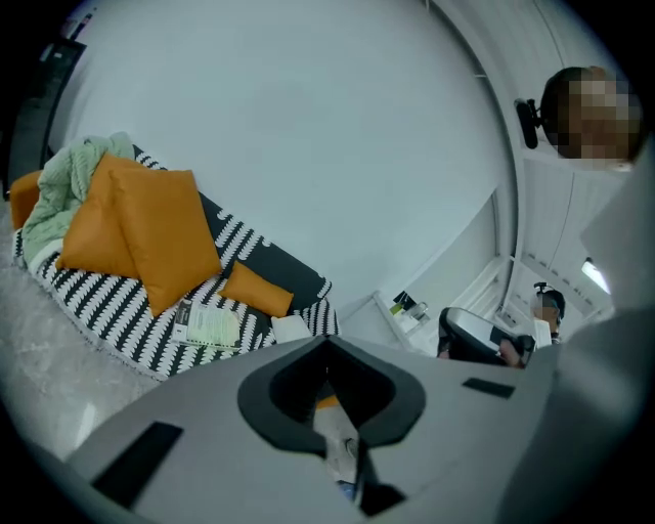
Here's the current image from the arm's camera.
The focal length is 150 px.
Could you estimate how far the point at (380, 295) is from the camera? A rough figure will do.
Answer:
About 122 cm.
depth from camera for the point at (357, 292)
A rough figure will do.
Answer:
About 118 cm.
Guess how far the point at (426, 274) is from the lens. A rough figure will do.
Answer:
About 159 cm.
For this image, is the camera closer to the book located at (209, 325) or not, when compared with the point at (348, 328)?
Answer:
Yes.
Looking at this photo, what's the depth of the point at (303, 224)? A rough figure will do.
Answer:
About 84 cm.
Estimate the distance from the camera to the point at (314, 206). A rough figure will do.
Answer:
About 80 cm.
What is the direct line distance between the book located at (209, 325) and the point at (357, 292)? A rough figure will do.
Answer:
About 98 cm.
